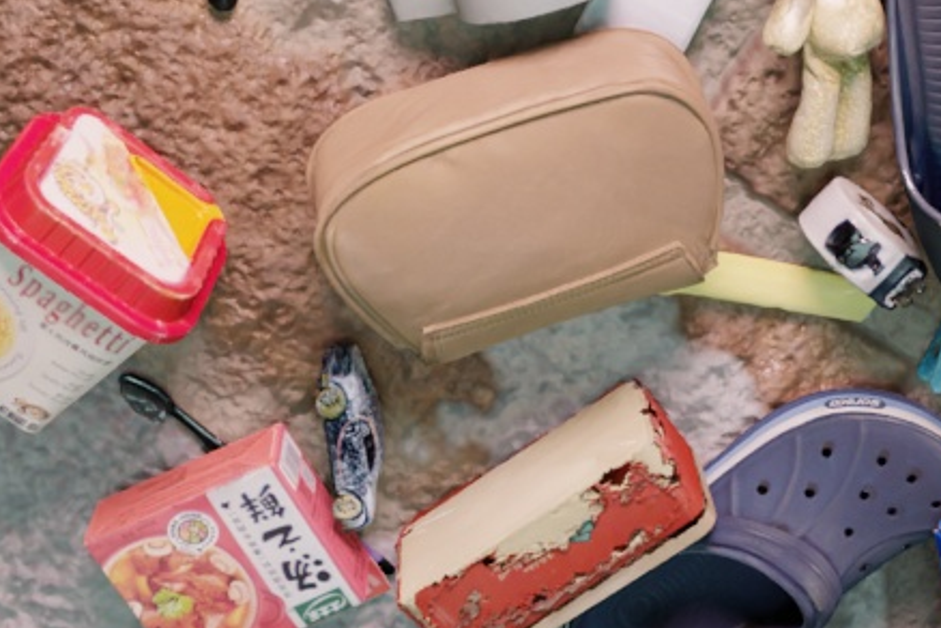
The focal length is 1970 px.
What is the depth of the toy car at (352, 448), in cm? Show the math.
Edges: (336, 342), (367, 528)
Real size ≈ 10.1 cm
Apparent size = √((367 - 336)² + (528 - 342)²) = 189 px
Depth = focal length · real size / apparent size = 1970 · 10.1 / 189 = 105.3 cm
